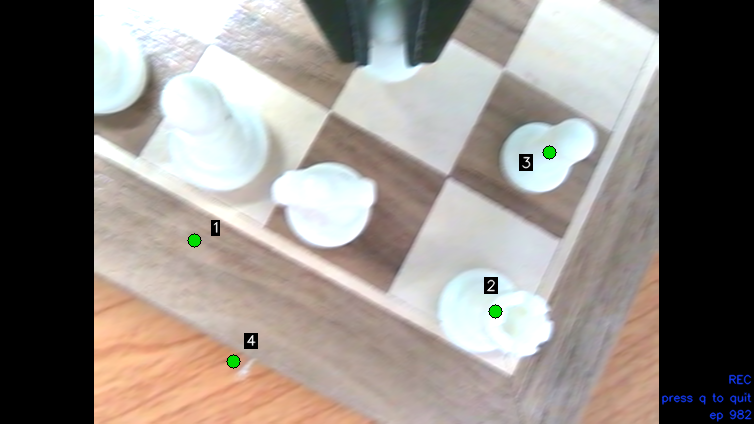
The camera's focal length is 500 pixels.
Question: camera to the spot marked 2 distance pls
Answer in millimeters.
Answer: Looks like 84 millimeters.

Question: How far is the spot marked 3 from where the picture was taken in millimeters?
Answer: Looks like 100 millimeters.

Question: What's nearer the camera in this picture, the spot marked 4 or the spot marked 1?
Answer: The spot marked 1.

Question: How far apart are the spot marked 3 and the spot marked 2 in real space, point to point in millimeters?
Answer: Straight line: 37 millimeters.

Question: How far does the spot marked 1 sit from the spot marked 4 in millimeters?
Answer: They're about 39 millimeters apart.

